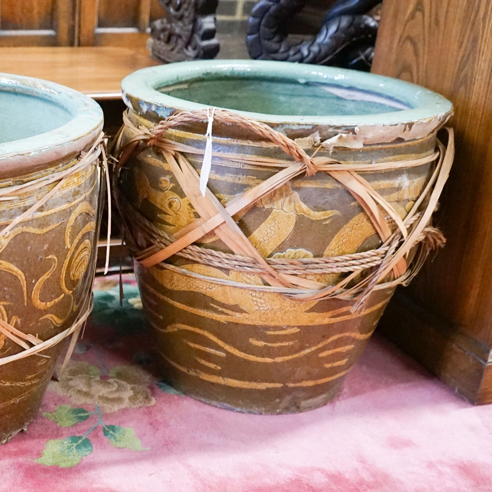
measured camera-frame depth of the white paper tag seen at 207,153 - 173 cm.
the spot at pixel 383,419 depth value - 198 cm.
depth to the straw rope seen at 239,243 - 176 cm.
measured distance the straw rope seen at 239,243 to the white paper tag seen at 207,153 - 16 cm.
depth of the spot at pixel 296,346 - 187 cm.
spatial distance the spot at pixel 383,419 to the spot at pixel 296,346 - 25 cm.
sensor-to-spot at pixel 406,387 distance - 208 cm.
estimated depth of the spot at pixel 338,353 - 192 cm.
